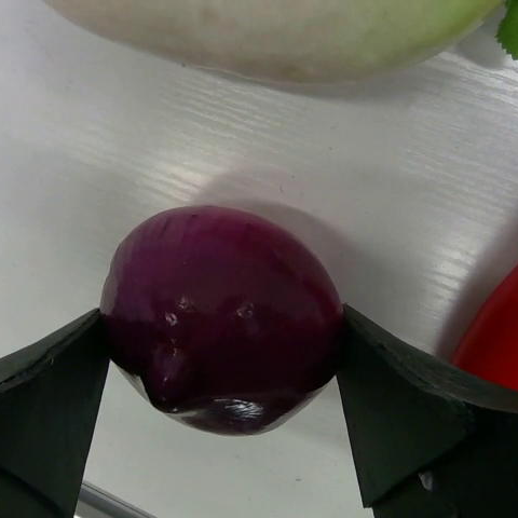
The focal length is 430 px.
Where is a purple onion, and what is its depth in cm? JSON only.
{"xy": [222, 313], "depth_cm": 10.9}
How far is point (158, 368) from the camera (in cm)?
10.9
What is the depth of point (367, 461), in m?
0.115
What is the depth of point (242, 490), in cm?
21.4
